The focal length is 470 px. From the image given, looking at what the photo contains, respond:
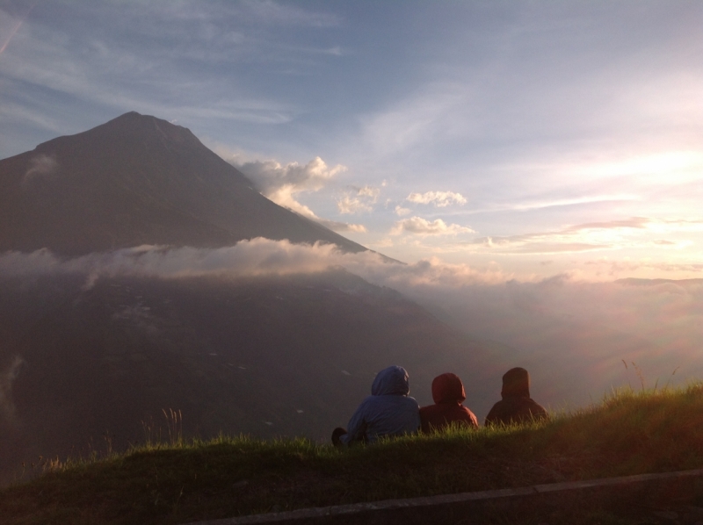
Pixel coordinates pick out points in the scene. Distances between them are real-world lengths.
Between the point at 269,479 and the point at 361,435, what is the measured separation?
1896 millimetres

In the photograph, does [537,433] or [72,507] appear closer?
[72,507]

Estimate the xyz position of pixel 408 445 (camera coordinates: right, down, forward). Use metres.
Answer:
(0.66, 2.15, 5.54)

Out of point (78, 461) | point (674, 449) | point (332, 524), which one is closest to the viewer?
point (332, 524)

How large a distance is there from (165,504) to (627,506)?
14.2ft

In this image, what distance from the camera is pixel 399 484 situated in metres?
4.63

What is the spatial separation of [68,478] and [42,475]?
0.50 m

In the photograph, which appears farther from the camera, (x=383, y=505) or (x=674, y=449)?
(x=674, y=449)

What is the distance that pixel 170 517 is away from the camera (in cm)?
432

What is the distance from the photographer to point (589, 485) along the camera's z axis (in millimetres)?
4367

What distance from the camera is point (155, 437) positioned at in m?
7.91

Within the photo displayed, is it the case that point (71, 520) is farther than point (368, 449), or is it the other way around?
point (368, 449)

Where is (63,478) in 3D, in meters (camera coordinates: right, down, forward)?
(-3.35, 2.51, 5.50)

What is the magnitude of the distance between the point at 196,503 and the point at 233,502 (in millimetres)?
397

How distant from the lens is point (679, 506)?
4270mm

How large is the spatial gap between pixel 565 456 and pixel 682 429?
1.43m

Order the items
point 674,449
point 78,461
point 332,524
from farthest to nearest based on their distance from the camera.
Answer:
point 78,461 → point 674,449 → point 332,524

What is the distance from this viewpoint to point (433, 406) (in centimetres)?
708

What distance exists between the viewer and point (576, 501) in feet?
14.0

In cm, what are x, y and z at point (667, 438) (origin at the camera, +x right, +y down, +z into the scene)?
(351, 195, 524)

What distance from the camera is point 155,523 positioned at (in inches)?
168

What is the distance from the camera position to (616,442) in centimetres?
532

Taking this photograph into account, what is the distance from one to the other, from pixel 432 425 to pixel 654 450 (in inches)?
112
